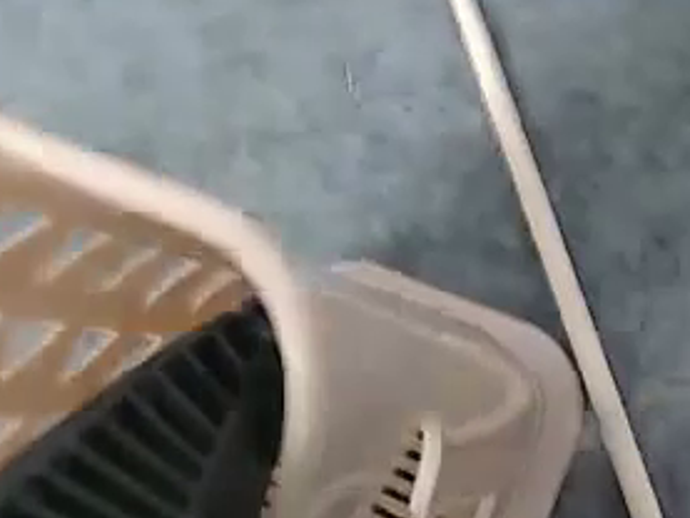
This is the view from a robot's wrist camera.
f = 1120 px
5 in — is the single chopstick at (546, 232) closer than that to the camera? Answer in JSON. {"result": false}
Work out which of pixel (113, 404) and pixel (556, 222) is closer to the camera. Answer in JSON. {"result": "pixel (113, 404)"}
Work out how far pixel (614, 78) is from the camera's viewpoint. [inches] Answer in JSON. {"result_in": 10.0}
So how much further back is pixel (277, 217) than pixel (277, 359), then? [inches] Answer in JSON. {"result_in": 6.6}
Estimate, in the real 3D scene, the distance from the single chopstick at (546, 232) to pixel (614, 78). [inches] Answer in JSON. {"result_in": 1.5}
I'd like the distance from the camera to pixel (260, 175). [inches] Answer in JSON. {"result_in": 11.6}
